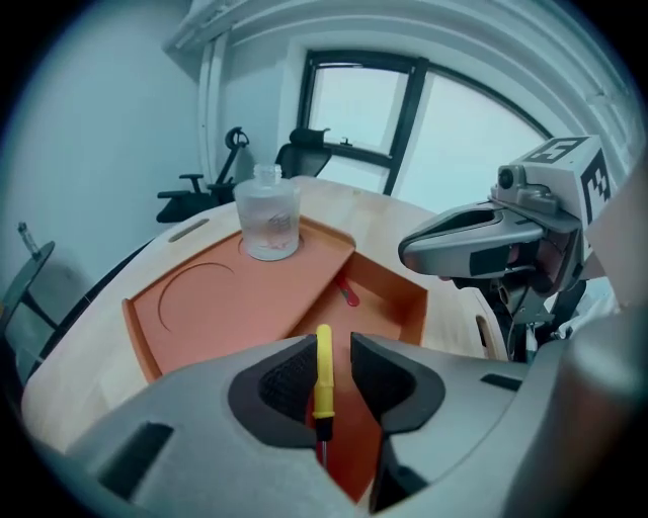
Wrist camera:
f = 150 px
Camera distance of the spot located at [234, 305], in inches? Answer: 4.5 in
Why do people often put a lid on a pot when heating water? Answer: A lid keeps the heat in so the water boils faster.
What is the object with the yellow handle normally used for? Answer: It is normally used for turning screws.
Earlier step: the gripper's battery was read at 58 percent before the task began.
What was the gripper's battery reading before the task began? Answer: The battery reading was 58 percent.
Which is the more faraway one, the point at [357, 322] or the point at [266, 156]? Answer: the point at [266, 156]
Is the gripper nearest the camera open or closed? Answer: The gripper is partly open, with its two black fingers apart.
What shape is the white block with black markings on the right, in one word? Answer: Cube
